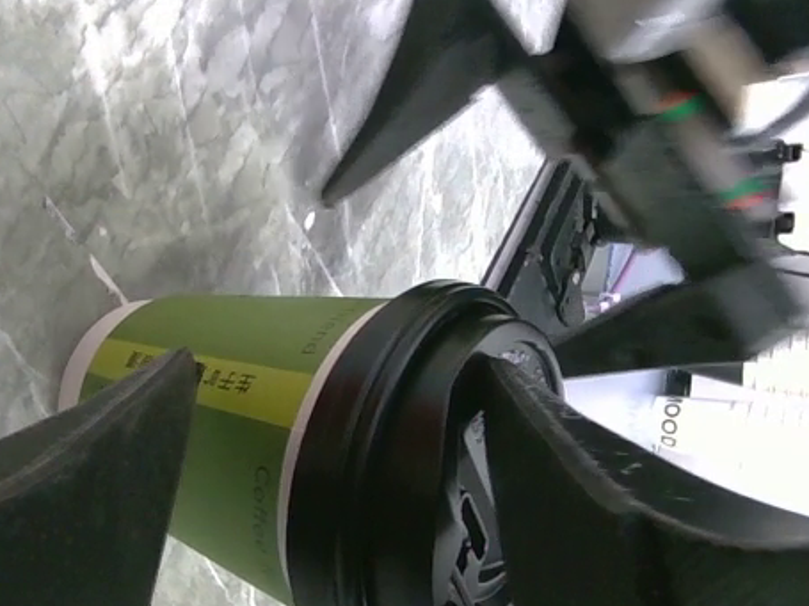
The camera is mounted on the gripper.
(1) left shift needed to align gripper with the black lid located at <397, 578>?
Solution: no
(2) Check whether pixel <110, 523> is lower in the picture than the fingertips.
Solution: yes
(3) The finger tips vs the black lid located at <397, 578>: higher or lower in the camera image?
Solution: higher
